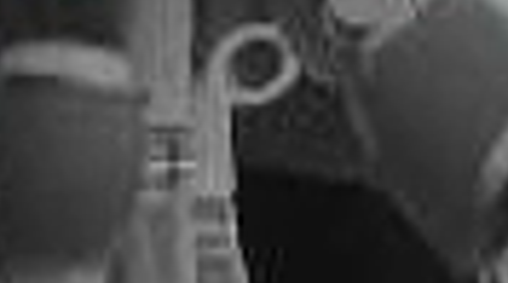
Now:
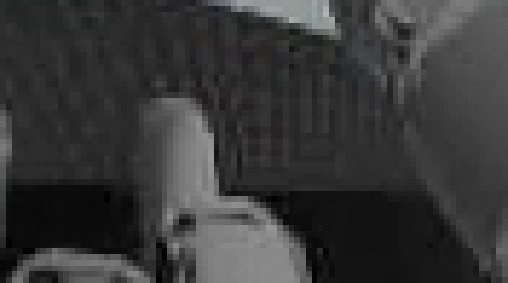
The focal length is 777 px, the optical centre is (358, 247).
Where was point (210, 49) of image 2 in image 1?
out of view
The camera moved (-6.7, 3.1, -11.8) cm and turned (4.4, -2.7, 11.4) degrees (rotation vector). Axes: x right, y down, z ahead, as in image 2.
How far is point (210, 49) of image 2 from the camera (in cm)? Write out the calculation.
Match in image 1: out of view, so can't triangulate
Depth by eye: about 23.8 cm
